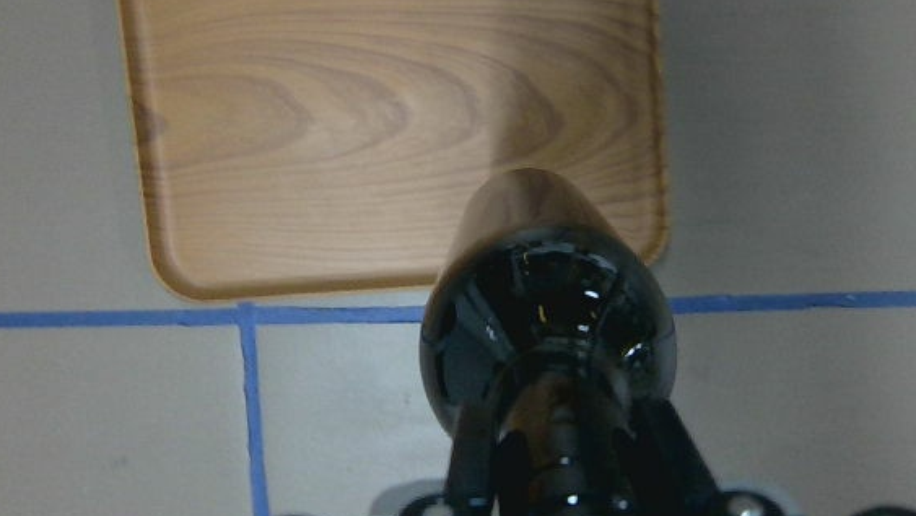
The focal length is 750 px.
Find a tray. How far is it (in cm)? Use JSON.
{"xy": [337, 67], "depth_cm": 44.5}
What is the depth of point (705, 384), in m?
0.464
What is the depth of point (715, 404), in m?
0.465
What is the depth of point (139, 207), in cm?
45.7
